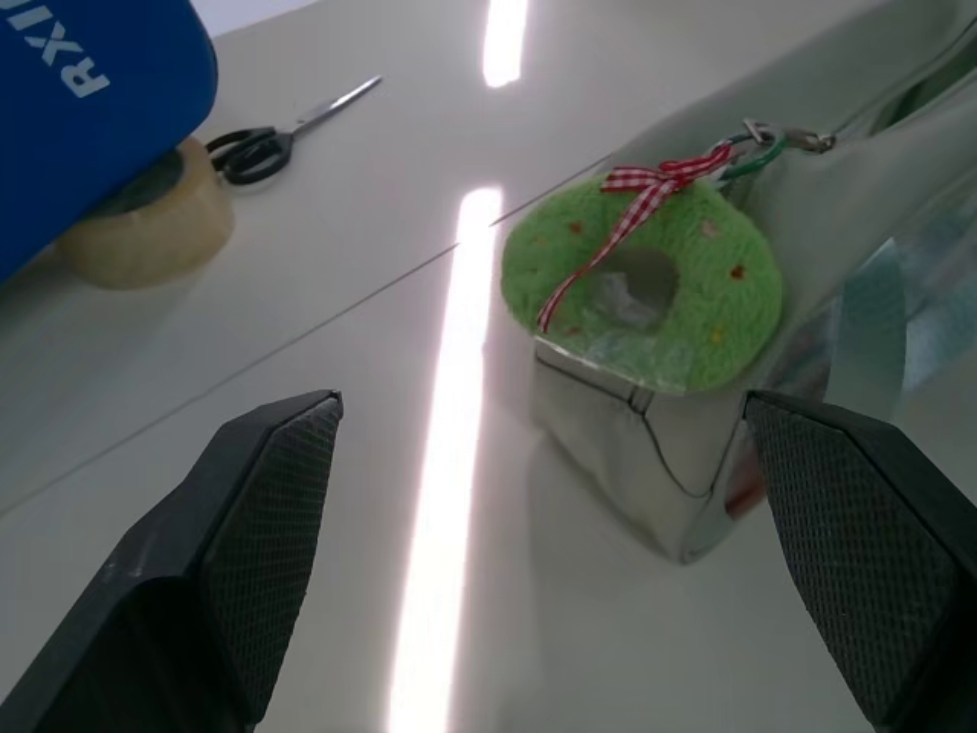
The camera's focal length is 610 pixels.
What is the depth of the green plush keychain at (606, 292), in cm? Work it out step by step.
Actual size ≈ 6.9 cm
Edges: (517, 317), (769, 249)
Size in pixels = sqrt((769 - 517)^2 + (317 - 249)^2) = 261 px
Distance from the camera = focal length * actual size / size in pixels = 610 * 6.9 / 261 = 16.1 cm
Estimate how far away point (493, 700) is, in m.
0.22
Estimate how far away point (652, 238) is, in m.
0.16
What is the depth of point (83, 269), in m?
0.37
